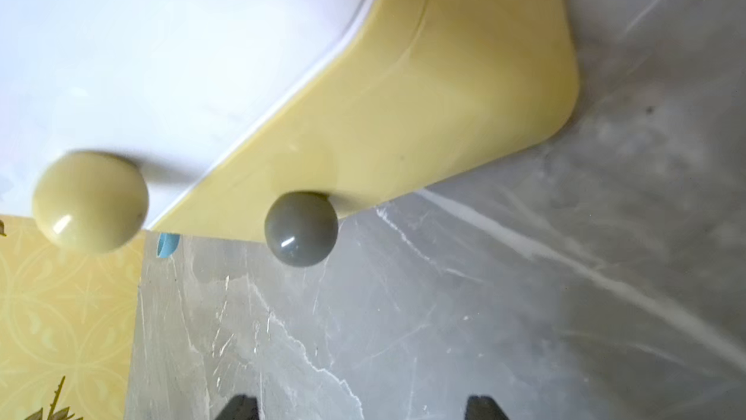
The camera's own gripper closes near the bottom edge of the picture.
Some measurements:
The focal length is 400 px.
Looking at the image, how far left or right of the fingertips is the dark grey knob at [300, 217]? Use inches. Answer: 0.8 inches left.
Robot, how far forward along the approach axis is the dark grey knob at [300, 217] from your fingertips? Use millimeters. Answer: 65 millimeters.
